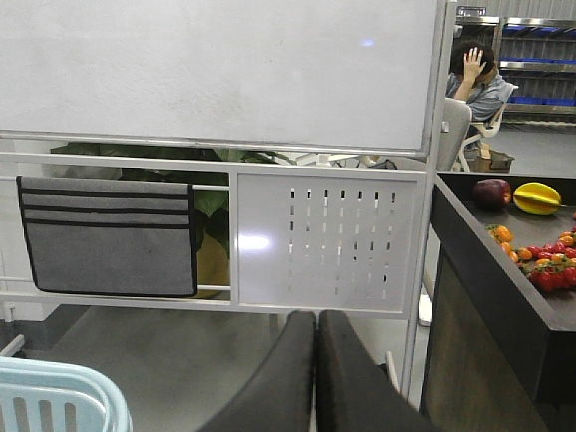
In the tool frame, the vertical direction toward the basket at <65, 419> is down.
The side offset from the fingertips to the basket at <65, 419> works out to 17.0 cm left.
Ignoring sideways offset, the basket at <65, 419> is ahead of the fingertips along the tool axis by 17.0 cm.
